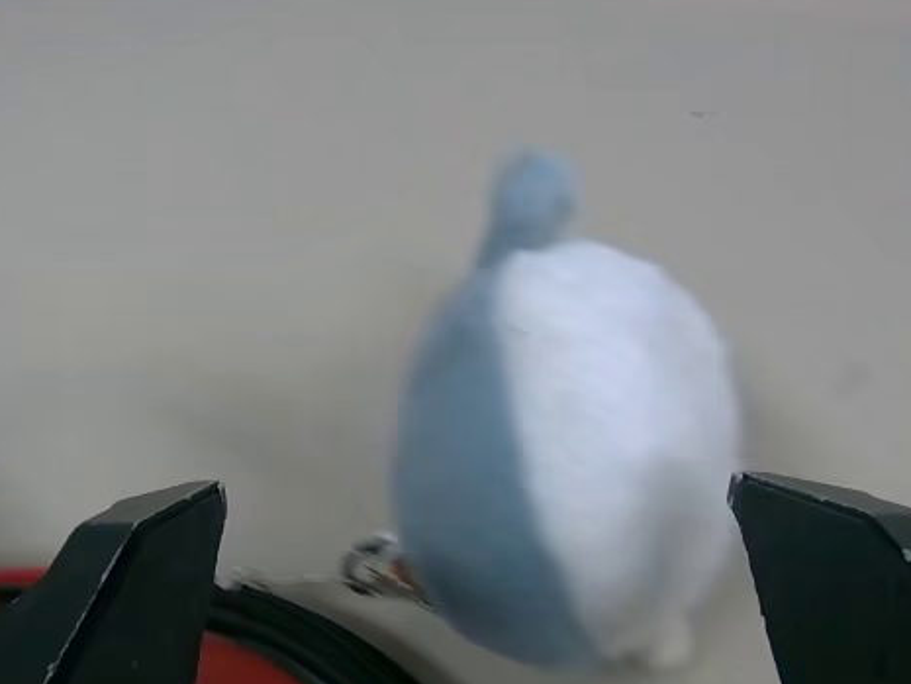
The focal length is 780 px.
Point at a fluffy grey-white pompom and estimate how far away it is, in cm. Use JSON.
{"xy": [575, 453], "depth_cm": 11.6}
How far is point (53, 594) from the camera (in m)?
0.068
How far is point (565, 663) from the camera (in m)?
0.130
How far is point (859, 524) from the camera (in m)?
0.077
